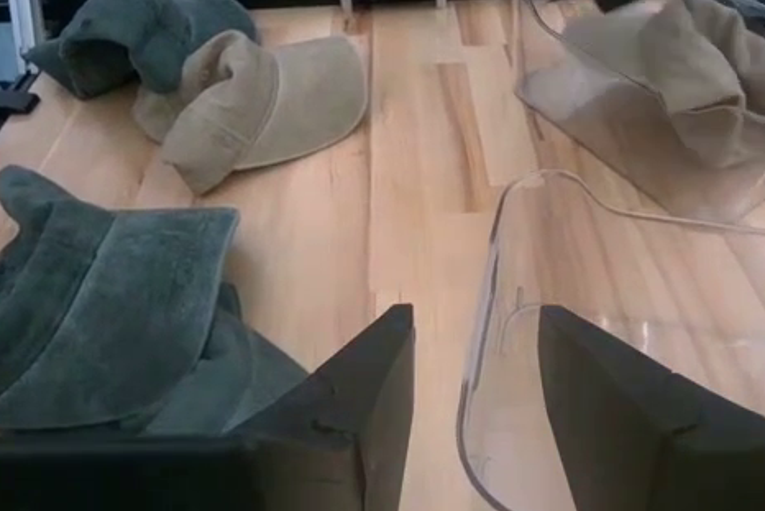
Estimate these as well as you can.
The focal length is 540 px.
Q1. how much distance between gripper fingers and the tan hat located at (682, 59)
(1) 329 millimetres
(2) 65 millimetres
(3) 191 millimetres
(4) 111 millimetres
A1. 1

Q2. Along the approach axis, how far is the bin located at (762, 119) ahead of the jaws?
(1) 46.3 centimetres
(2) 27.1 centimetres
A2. 2

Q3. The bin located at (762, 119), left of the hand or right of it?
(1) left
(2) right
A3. 2

